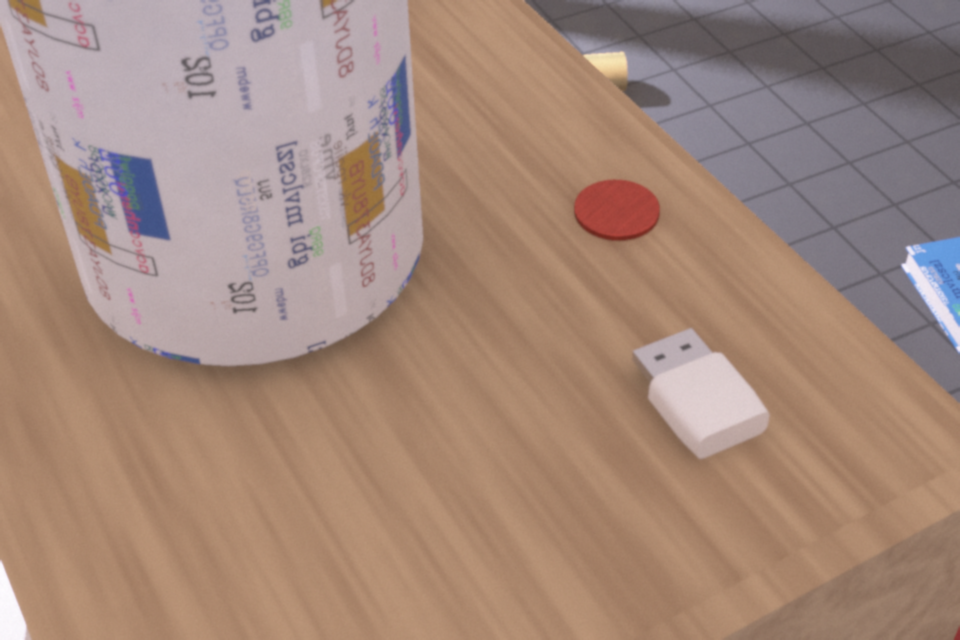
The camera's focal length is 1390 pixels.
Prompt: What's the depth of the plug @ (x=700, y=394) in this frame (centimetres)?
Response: 27.3

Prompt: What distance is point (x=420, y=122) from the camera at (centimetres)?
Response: 34.7

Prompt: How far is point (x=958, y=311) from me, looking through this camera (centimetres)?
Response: 82.0

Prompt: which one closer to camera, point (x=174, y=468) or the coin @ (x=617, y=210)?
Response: point (x=174, y=468)

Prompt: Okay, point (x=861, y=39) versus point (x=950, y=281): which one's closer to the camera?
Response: point (x=950, y=281)

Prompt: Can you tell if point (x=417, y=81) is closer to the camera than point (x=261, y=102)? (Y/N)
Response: N.

